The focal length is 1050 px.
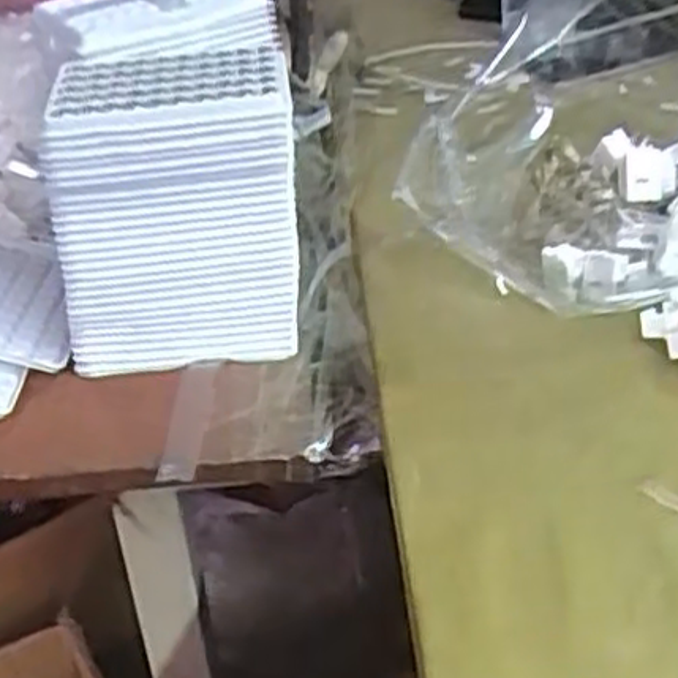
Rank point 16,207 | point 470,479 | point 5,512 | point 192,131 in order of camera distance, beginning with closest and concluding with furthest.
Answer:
point 470,479 → point 192,131 → point 16,207 → point 5,512

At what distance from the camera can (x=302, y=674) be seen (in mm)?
1142

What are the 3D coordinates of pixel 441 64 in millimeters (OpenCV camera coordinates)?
(86, -228, 895)

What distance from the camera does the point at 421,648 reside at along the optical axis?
0.359 m

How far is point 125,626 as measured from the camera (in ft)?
3.545

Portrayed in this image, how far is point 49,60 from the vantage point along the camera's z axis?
0.750 metres

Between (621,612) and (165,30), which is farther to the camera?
(165,30)

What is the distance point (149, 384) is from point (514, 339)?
0.685 ft

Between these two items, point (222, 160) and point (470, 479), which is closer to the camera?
point (470, 479)

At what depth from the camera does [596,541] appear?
15.62 inches

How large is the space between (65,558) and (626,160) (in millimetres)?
753

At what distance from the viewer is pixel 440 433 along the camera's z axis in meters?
0.469

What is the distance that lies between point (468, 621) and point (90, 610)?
0.801 meters

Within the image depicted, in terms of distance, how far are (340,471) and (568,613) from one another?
188 millimetres

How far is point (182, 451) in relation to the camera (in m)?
0.533

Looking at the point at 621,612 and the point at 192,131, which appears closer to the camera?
the point at 621,612

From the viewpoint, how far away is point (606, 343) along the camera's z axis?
51.7 centimetres

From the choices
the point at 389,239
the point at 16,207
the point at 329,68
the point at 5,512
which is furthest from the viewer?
the point at 5,512

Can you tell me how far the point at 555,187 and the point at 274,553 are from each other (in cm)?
70.7

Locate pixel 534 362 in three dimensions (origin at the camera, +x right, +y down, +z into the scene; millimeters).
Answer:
(95, 12, 508)

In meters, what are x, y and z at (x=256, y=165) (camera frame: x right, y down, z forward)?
(-0.042, -0.089, 0.548)

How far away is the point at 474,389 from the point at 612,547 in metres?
0.121

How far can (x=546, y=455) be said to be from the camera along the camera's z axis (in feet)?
1.465
